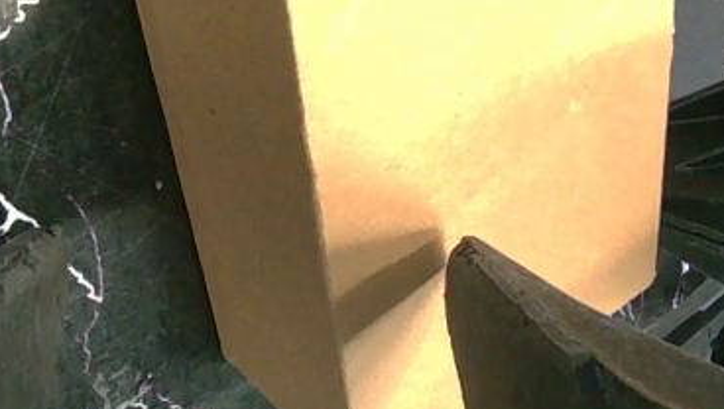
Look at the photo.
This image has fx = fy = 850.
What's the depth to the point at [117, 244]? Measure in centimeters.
About 16.9 cm from the camera.
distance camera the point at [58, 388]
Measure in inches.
6.8 in.
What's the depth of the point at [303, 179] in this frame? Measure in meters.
Maybe 0.130 m.
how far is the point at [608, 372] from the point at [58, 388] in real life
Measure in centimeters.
Around 12.3 cm.
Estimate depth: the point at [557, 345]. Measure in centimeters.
I'd estimate 9.7 cm.
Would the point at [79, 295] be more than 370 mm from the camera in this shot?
nope
